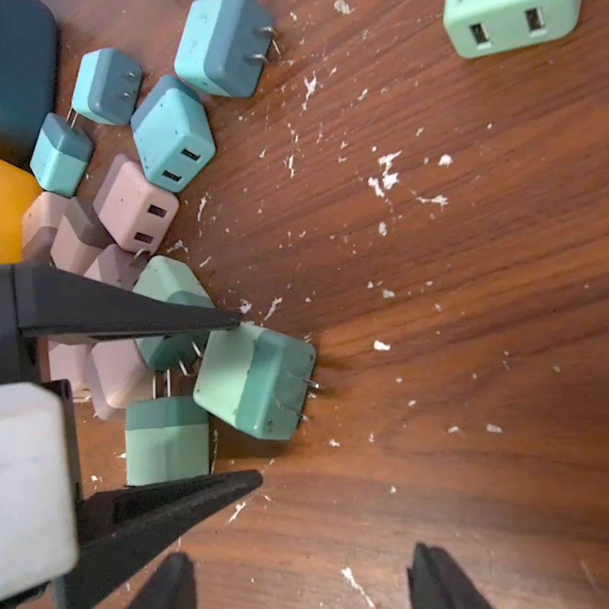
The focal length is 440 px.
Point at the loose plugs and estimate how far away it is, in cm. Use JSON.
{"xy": [171, 131], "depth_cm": 25.1}
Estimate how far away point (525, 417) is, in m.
0.15
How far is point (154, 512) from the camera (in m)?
0.16
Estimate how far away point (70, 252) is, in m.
0.31
